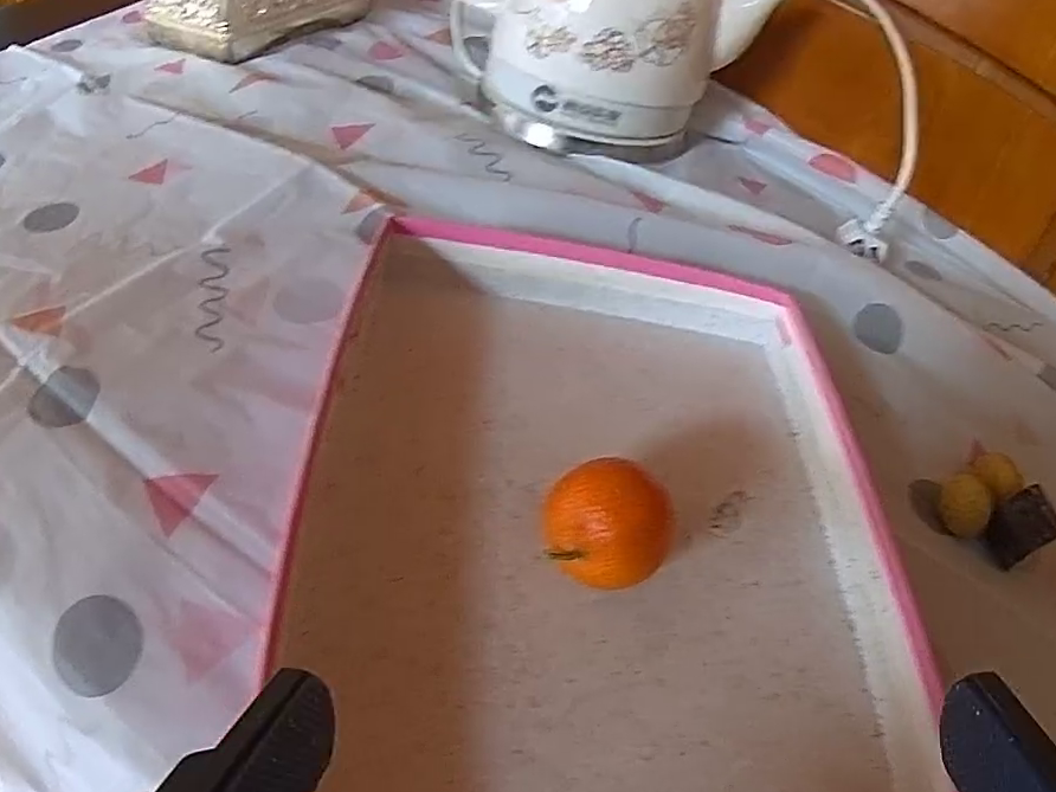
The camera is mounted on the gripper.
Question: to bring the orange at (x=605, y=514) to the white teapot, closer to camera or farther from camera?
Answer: farther

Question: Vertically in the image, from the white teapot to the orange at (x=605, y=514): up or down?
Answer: down

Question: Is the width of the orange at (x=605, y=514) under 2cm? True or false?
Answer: false

